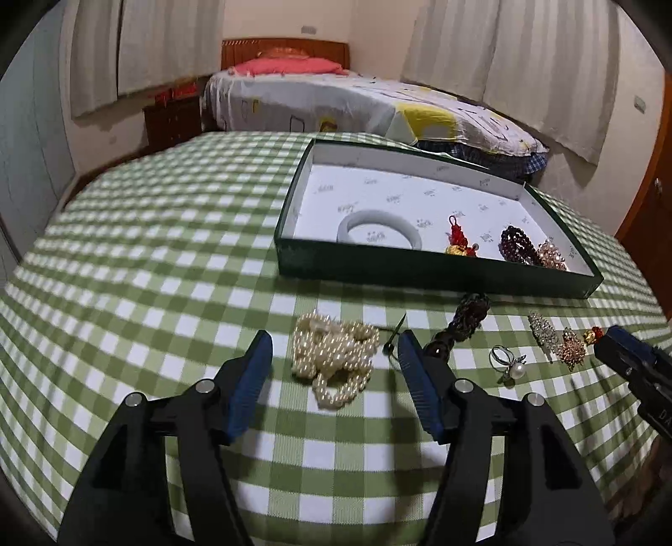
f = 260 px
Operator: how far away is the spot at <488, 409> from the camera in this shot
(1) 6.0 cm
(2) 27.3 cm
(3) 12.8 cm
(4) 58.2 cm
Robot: 1
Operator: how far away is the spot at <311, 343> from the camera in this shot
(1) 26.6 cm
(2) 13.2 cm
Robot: 2
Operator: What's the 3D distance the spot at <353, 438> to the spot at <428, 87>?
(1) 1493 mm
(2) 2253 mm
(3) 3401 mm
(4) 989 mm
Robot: 2
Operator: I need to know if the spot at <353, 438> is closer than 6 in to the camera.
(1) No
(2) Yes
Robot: 2
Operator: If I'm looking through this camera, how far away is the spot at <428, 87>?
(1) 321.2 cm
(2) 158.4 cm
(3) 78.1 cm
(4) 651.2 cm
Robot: 2
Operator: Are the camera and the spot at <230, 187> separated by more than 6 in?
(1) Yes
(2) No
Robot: 1
